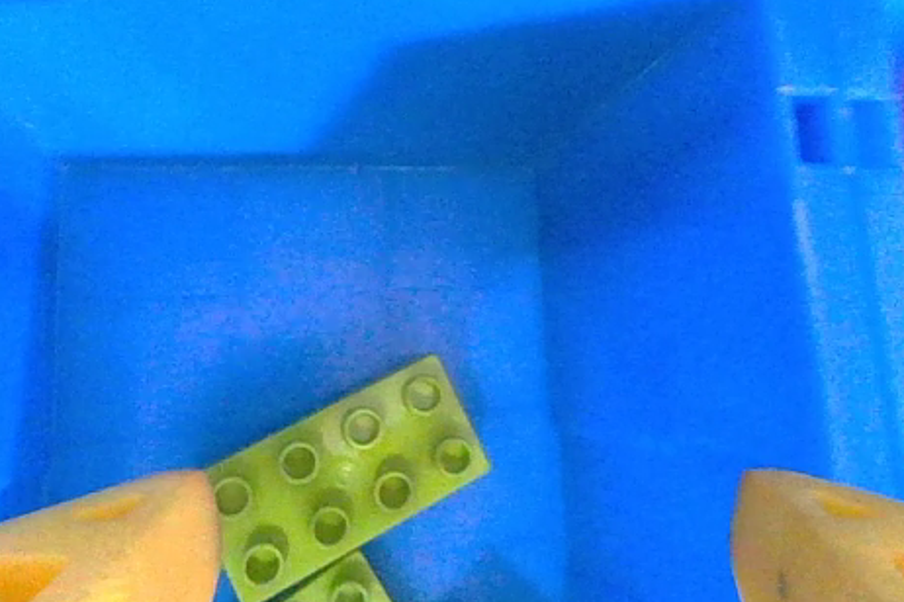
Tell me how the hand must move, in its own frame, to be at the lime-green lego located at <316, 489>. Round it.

You'd move 0.04 metres left, 0.06 metres down and 0.06 metres forward.

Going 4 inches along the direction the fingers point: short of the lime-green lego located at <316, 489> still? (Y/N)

N.

